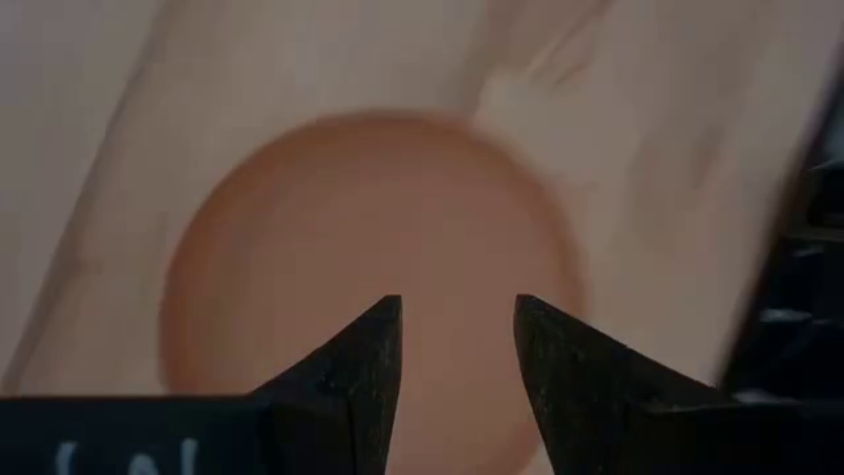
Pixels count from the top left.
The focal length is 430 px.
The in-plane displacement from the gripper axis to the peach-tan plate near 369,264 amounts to 3.7 centimetres left and 2.6 centimetres down.
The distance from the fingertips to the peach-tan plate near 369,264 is 10.4 centimetres.
